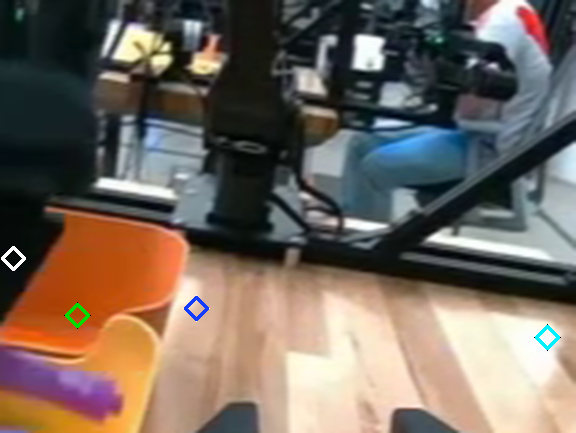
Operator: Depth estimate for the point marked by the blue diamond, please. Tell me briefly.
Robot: Close to 65 cm.
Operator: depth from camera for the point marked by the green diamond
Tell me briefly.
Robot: Roughly 56 cm from the viewpoint.
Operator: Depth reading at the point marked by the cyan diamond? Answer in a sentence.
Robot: Its depth is about 71 cm.
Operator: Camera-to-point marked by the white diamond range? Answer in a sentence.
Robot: It's about 28 cm away.
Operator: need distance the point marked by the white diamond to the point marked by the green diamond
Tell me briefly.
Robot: About 29 cm, straight-line.
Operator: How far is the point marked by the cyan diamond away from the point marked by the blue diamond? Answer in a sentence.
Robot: That's roughly 31 cm.
